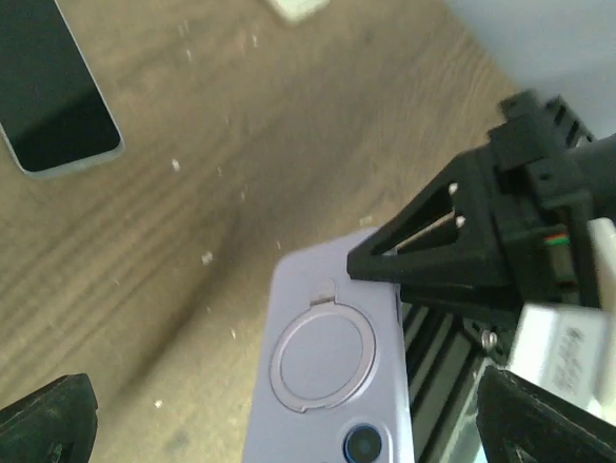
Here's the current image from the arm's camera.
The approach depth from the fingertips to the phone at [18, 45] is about 25.0cm.
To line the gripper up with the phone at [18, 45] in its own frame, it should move 18.9cm left and 7.9cm up.
